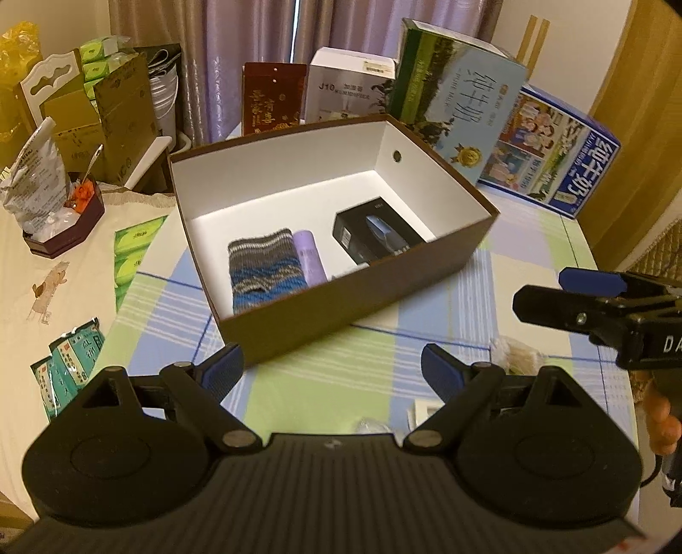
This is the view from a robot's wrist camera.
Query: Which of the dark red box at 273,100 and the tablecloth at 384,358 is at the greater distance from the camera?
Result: dark red box
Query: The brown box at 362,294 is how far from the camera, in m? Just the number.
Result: 0.316
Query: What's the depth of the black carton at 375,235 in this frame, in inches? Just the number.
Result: 15.6
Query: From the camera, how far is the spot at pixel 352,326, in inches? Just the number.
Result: 14.6
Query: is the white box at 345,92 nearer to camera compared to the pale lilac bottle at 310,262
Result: no
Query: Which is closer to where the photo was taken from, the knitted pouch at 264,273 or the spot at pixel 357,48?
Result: knitted pouch at 264,273
